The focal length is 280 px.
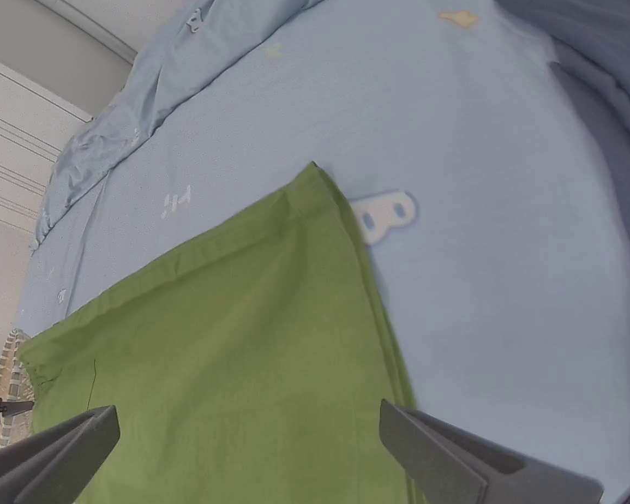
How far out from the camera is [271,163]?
0.242 m

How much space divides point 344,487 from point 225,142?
319mm

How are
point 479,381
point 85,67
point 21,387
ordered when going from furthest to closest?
1. point 85,67
2. point 21,387
3. point 479,381

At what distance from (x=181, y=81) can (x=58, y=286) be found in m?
0.512

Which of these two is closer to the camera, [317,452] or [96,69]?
[317,452]

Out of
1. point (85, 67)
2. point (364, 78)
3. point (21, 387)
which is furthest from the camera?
point (85, 67)

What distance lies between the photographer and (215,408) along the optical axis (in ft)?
0.526

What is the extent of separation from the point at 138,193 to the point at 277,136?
263 mm

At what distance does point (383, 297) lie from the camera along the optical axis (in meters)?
0.158

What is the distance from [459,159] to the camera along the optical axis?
0.165 metres

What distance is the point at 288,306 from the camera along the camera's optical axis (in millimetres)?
172

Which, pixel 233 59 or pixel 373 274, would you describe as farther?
pixel 233 59

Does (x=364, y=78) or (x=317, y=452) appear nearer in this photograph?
(x=317, y=452)

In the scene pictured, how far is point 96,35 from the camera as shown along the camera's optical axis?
954 mm

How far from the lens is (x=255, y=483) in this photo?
0.426 feet

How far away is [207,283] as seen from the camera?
0.200 m

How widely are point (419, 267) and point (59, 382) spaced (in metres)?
0.437

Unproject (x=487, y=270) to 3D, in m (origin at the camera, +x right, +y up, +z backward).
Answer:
(0.088, -0.008, -0.138)

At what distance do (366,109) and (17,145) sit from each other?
1700 mm

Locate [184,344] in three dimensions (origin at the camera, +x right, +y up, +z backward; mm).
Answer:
(-98, -72, -195)

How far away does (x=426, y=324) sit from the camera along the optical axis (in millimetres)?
142

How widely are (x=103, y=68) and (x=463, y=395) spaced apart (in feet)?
5.533

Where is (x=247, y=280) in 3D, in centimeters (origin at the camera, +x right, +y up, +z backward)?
(-4.6, -2.0, -19.0)
